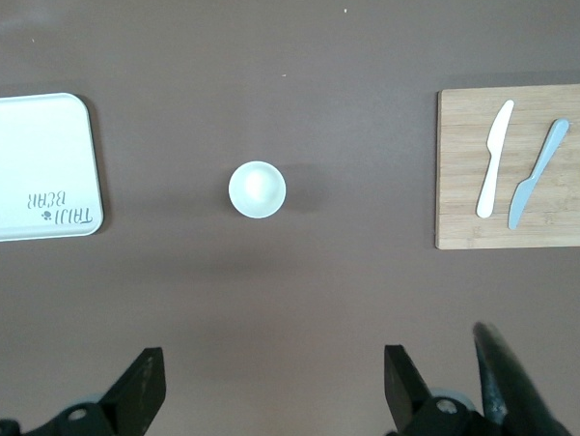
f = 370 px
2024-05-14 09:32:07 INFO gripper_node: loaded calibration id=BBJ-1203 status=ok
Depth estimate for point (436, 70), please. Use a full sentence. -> Relative to the camera, point (436, 70) sits at a depth of 21.2in.
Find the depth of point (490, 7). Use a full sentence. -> Seen from the camera, point (490, 7) lies at a depth of 20.5in.
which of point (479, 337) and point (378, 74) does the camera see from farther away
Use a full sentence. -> Of point (479, 337) and point (378, 74), the one farther from the camera is point (378, 74).
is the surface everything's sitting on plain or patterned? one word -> Plain
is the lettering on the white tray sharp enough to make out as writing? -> yes, sharp enough
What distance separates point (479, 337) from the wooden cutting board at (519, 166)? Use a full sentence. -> The distance of point (479, 337) from the wooden cutting board at (519, 166) is about 20.7in.
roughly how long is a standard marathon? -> about 42.2 km
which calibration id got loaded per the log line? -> The calibration id loaded was BBJ-1203.
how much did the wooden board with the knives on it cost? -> Can't tell the price from a photo.
